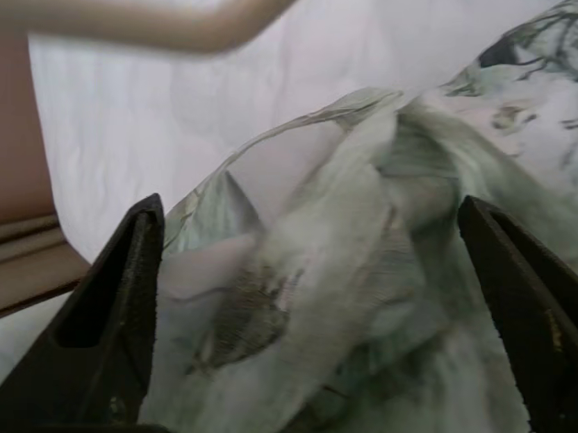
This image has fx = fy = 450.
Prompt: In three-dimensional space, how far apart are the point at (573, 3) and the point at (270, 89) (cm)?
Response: 18.5

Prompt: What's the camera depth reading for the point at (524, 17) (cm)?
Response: 18.8

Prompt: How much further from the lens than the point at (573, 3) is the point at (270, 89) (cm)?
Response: 13.9

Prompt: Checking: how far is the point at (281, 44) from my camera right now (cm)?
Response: 29.8

